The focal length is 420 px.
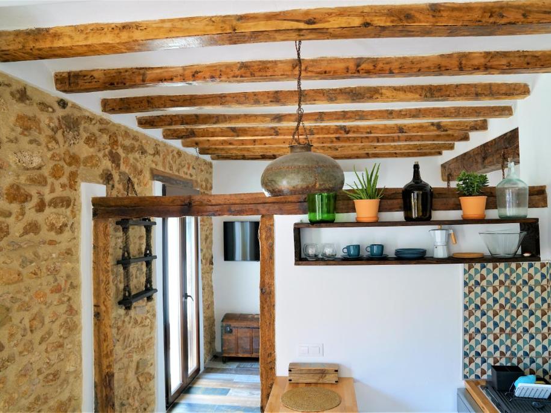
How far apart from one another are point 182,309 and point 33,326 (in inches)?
96.1

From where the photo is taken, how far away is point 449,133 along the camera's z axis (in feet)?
12.8

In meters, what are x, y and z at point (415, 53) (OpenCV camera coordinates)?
(0.76, -0.83, 2.24)

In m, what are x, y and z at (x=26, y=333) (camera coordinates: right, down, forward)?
(-1.31, 0.67, 2.23)

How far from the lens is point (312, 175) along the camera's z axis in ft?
4.90

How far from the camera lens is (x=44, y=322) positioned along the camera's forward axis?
237cm

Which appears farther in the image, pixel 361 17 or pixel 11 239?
pixel 11 239

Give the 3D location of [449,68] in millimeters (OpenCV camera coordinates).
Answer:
(943, -749, 2232)

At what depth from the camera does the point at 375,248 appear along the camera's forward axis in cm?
245

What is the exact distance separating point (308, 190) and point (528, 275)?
177 centimetres

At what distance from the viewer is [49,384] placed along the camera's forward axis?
94.5 inches

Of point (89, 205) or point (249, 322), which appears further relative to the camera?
point (249, 322)

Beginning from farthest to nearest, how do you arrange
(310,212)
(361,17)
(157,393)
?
(157,393) > (310,212) > (361,17)

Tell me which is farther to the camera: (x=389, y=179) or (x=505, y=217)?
(x=389, y=179)

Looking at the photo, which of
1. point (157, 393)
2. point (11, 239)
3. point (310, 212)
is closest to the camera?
point (11, 239)

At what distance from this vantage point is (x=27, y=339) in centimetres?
224

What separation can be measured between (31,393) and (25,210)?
978 mm

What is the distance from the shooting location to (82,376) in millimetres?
2716

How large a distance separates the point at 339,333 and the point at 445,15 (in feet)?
6.18

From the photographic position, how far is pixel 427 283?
2.59 meters

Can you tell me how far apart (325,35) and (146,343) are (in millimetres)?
2894

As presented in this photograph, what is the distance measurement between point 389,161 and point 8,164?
4446mm

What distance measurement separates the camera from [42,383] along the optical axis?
2.35 m
